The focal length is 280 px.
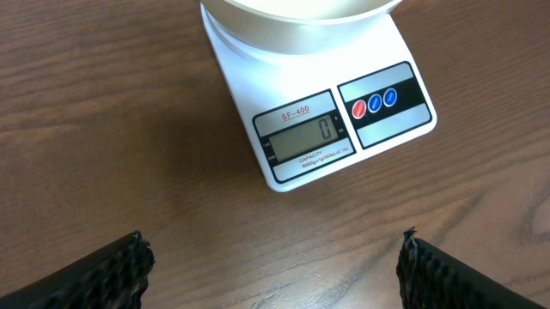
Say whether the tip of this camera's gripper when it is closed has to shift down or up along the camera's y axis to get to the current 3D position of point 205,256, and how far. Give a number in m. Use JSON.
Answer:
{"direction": "down", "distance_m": 0.043}

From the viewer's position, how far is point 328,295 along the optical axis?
210 mm

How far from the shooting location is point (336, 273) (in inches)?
8.41

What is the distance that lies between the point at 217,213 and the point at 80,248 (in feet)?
0.340

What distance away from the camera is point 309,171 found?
214mm

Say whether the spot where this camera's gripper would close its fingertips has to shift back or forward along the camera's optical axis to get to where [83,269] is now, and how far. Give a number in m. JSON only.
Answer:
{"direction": "back", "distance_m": 0.026}

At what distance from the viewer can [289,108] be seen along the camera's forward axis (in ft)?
0.710

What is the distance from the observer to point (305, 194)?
0.736 ft

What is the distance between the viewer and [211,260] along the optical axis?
21.0 cm

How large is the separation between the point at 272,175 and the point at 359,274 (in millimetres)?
102

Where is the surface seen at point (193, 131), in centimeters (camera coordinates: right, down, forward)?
(-6.9, -1.9, 22.9)

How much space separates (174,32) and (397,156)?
0.729 ft

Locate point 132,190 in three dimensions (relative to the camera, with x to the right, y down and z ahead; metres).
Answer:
(-0.113, 0.028, 0.216)

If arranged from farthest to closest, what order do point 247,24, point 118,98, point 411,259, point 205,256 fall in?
point 118,98, point 205,256, point 247,24, point 411,259

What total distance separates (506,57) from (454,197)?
0.150 meters

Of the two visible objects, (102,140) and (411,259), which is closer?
(411,259)

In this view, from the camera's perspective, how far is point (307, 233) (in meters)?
0.218

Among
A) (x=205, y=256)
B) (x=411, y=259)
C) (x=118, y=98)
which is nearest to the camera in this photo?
(x=411, y=259)

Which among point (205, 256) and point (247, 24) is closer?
point (247, 24)

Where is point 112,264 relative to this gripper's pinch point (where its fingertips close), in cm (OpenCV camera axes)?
(-4.6, -0.2, -1.6)

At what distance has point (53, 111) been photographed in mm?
225

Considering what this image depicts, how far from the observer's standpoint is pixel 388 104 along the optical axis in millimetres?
226

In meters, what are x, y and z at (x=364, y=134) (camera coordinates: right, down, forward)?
(0.069, -0.016, 0.221)

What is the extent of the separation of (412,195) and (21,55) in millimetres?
346

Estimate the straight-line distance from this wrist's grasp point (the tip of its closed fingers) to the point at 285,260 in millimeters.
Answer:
127

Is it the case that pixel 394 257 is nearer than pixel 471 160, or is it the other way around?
pixel 394 257

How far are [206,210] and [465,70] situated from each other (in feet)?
0.864
